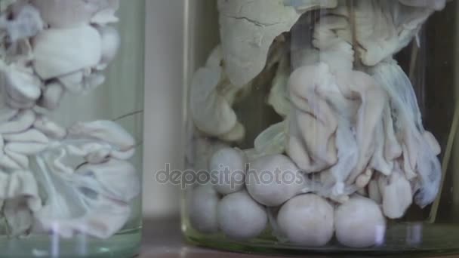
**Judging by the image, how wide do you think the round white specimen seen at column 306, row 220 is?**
approximately 3.1 centimetres

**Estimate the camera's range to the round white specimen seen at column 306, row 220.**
approximately 57.9 centimetres

